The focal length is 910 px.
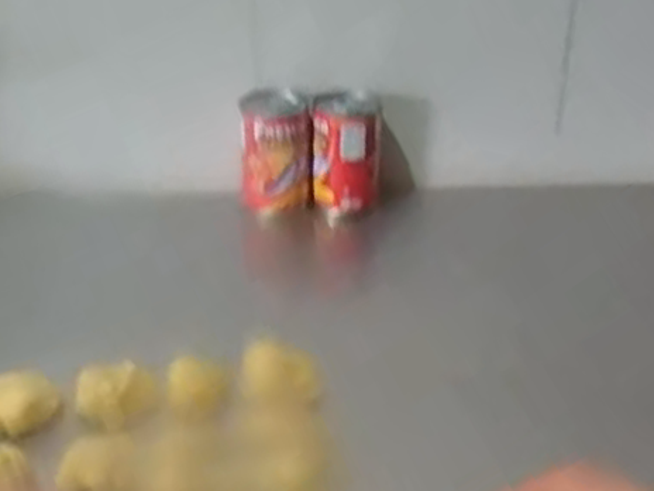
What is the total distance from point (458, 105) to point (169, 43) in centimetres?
23.3

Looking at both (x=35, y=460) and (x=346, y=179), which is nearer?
(x=35, y=460)

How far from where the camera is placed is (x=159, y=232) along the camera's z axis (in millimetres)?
754

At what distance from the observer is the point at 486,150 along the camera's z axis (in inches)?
29.31

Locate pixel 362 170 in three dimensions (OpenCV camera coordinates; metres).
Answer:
(0.027, -0.057, 0.690)

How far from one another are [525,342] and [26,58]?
0.431 meters

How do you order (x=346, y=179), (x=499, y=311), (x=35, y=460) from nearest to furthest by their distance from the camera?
(x=35, y=460) < (x=499, y=311) < (x=346, y=179)

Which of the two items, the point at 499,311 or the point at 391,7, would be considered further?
the point at 391,7

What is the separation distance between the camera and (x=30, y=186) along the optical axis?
74.1 centimetres

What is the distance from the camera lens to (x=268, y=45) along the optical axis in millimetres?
702

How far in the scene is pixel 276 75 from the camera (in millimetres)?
711

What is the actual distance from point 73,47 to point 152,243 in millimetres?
166

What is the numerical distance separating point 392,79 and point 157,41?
185mm

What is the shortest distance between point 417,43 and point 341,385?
0.304 m

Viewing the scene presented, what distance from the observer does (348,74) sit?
0.722m

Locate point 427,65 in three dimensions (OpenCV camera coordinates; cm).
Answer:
(8.0, -14.3, 72.3)

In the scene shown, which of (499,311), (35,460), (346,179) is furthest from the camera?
(346,179)

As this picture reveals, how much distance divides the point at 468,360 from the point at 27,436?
27.3 cm

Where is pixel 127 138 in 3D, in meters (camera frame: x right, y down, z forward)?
(-0.159, -0.085, 0.736)

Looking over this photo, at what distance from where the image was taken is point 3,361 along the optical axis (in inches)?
29.42

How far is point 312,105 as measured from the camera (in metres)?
0.689

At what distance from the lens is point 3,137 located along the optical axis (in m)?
0.726

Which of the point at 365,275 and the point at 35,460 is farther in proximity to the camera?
the point at 365,275
